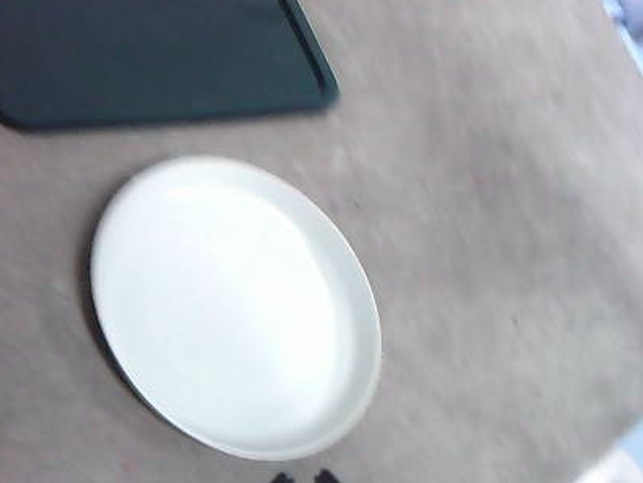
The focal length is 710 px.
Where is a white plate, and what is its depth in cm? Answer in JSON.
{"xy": [235, 305], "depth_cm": 42.1}
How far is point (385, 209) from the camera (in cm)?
53.8
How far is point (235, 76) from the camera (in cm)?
49.5
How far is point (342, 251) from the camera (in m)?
0.470
